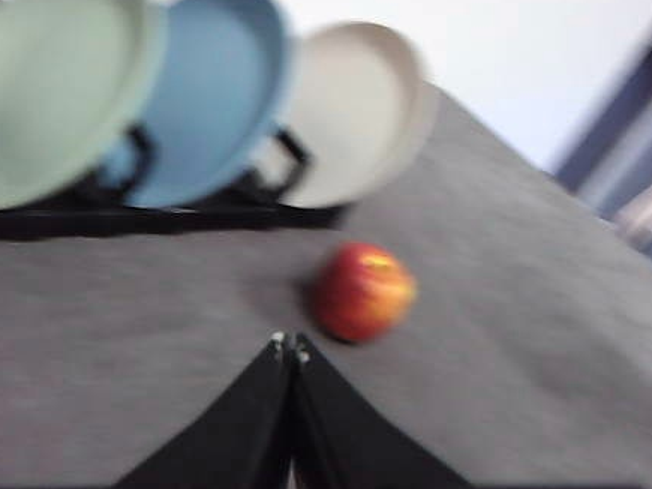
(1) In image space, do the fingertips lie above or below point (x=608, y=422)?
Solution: above
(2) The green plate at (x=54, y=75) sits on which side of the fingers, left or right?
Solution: left
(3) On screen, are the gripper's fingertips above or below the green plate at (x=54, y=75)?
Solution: below
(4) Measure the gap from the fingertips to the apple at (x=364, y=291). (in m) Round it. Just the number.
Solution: 0.38
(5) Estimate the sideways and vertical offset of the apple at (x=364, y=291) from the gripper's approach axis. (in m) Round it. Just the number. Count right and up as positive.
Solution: [0.06, -0.16]
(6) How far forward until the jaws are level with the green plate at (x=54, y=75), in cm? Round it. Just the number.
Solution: 39
